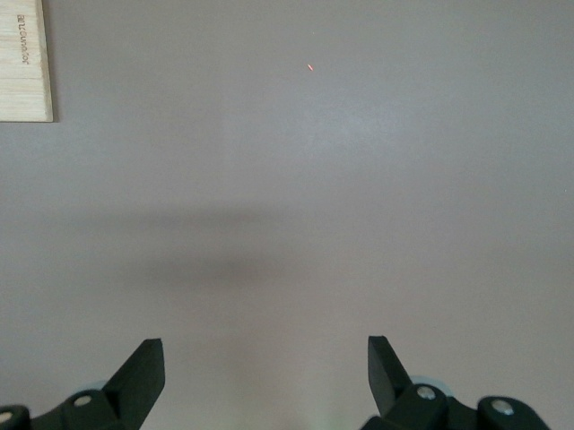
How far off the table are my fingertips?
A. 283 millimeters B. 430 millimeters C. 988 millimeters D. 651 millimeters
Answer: B
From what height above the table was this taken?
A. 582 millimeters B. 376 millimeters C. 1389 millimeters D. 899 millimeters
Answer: A
